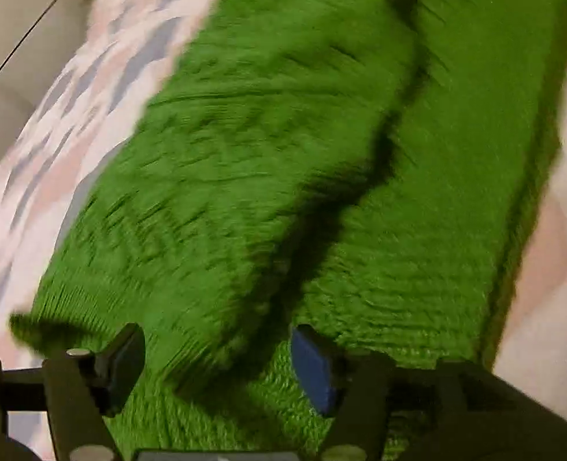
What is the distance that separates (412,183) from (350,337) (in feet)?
0.22

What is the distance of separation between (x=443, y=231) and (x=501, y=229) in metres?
0.02

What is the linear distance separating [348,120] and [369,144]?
2.2 cm

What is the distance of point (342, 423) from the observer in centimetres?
7.3

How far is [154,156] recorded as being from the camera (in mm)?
248

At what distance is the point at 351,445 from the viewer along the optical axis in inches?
2.59

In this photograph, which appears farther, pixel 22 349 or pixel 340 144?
pixel 22 349

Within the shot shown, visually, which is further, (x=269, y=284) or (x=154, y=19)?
(x=154, y=19)

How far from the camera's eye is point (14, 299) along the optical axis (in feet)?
1.48

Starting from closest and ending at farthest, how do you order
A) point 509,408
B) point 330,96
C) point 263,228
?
point 509,408 → point 263,228 → point 330,96

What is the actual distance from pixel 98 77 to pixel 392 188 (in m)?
0.76

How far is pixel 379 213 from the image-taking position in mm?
170

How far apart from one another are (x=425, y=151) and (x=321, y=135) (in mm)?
50

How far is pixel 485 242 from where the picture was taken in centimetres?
13.6

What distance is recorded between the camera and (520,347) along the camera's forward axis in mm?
114

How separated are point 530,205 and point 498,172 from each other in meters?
0.02

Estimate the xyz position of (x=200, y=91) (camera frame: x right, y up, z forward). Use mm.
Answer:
(-49, 86, 253)

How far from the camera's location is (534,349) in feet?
0.37

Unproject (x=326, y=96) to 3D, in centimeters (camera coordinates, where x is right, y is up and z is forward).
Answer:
(2.3, 6.7, 21.0)

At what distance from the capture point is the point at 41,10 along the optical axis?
1802 mm

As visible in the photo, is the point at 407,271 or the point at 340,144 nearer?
the point at 407,271

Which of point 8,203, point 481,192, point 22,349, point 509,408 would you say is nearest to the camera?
point 509,408

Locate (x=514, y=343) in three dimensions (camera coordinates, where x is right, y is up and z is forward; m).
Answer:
(0.072, -0.034, 0.116)
